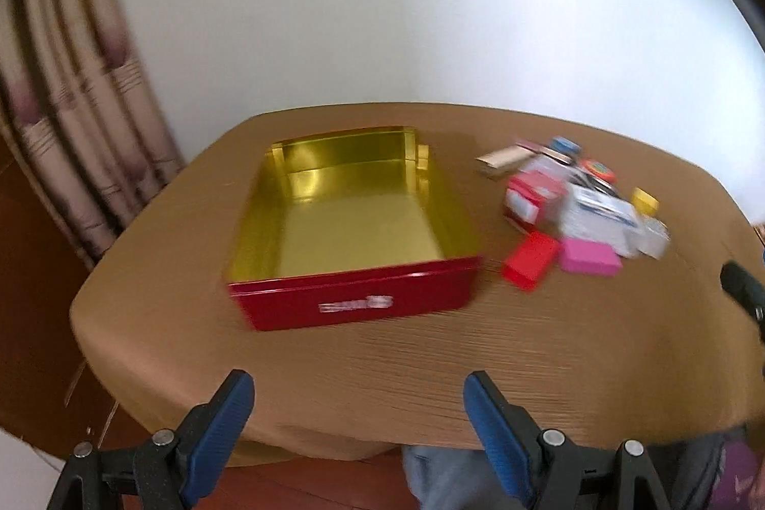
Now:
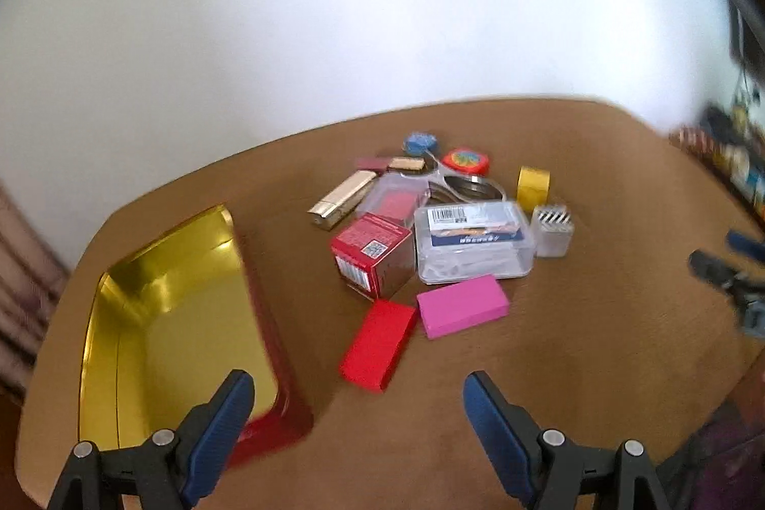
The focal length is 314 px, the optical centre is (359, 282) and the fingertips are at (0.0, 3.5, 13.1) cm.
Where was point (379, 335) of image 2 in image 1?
[535, 251]
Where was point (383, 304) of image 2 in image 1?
[538, 234]
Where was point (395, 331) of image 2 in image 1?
[546, 253]
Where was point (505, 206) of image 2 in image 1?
[627, 205]
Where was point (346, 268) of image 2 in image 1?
[516, 200]
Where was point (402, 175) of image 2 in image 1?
[551, 160]
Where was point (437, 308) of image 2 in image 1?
[577, 248]
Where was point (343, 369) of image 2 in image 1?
[507, 264]
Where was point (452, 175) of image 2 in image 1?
[588, 173]
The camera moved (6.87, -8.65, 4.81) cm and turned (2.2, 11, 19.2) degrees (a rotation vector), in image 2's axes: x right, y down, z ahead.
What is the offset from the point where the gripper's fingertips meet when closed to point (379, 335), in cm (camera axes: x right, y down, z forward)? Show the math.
Same point in image 1: (535, 251)
Lens distortion: too large to triangulate
Depth ≈ 19.7 cm
Right of the camera = (x - centre x) · depth / focal length = (379 - 359) · 19.7 / 314 = 1.3 cm
Down from the camera = (y - centre y) · depth / focal length = (335 - 282) · 19.7 / 314 = 3.3 cm
Offset = (right, down, depth) - fingertips = (1.3, 3.3, 19.7) - (0.0, 3.5, 13.1) = (1.3, -0.2, 6.6) cm
Is that point where the fingertips would close? no
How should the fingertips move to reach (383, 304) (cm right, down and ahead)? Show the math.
Same point in image 1: (538, 234)
Lens distortion: too large to triangulate
Depth ≈ 21.2 cm
Right of the camera = (x - centre x) · depth / focal length = (383 - 359) · 21.2 / 314 = 1.6 cm
Down from the camera = (y - centre y) · depth / focal length = (304 - 282) · 21.2 / 314 = 1.5 cm
Offset = (right, down, depth) - fingertips = (1.6, 1.5, 21.2) - (0.0, 3.5, 13.1) = (1.6, -2.0, 8.1) cm
Is that point where the fingertips would close? no
